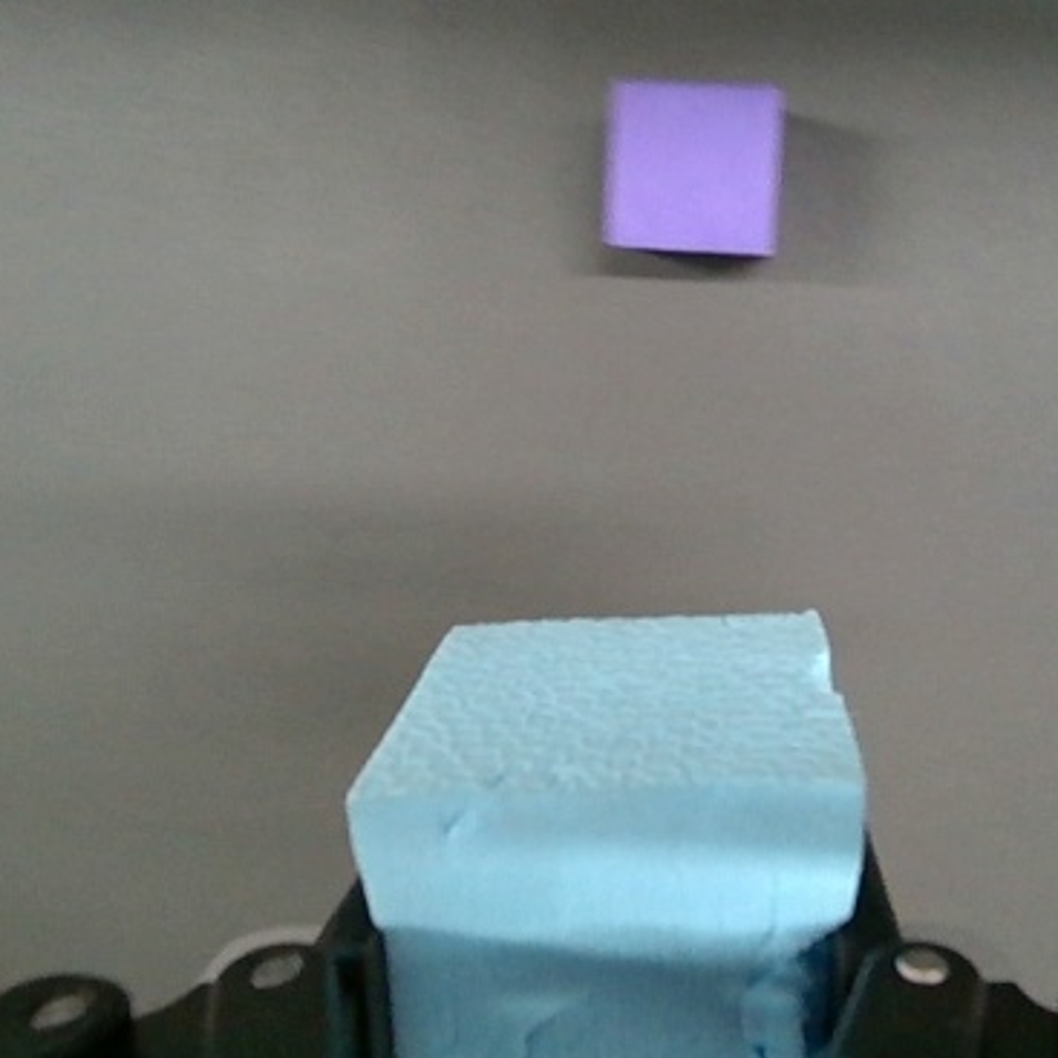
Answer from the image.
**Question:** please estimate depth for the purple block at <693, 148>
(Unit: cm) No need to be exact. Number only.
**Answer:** 40

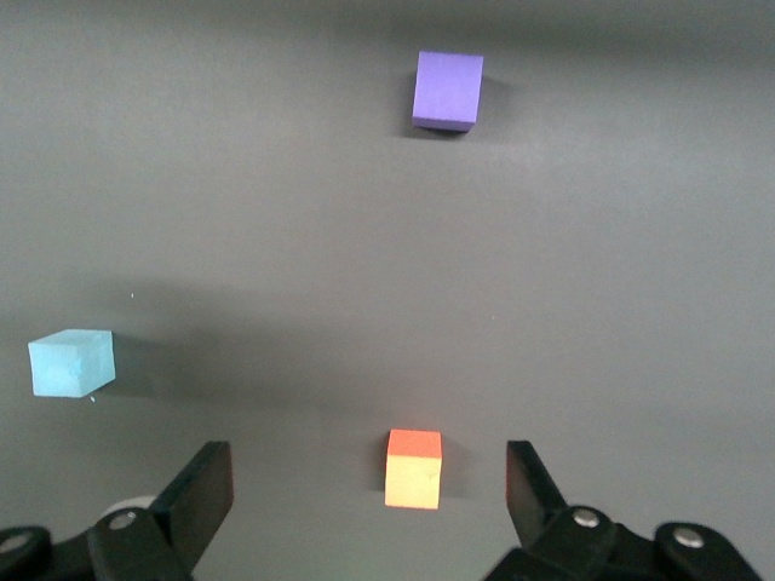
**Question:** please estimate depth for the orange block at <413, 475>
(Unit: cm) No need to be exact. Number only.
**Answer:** 51

